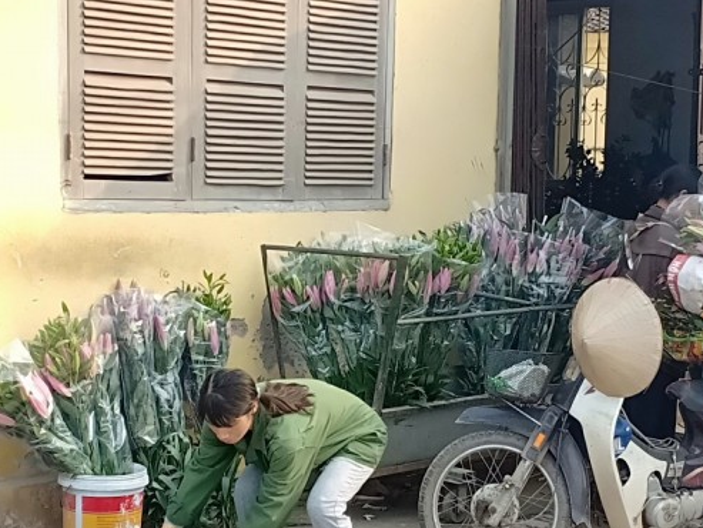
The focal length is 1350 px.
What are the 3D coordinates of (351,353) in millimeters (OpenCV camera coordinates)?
(0, 432, 6563)

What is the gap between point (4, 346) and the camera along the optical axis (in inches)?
234

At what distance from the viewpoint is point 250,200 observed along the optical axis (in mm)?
6918

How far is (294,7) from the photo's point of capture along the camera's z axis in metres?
7.04

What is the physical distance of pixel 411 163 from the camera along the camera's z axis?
7612mm

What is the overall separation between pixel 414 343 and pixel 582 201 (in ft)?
9.41

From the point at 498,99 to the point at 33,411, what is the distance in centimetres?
359

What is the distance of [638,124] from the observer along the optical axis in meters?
9.83

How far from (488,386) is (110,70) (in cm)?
225

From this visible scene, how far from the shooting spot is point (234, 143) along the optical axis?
6816mm

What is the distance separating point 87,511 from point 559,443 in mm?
2022

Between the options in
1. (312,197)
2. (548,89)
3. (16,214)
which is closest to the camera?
(16,214)

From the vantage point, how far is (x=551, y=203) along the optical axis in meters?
8.90

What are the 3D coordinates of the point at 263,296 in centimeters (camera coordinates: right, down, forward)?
(-45, 16, 693)

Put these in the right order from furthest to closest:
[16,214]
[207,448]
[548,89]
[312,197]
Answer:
1. [548,89]
2. [312,197]
3. [16,214]
4. [207,448]

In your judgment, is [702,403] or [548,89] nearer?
[702,403]

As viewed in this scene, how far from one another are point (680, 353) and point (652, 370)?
42cm

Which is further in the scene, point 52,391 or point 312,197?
point 312,197

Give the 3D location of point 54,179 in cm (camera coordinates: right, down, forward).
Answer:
(-133, -38, 617)

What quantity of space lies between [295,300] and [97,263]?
977 mm

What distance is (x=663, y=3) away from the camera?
9701 mm

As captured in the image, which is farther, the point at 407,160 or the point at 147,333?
the point at 407,160

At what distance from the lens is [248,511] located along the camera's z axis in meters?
5.20
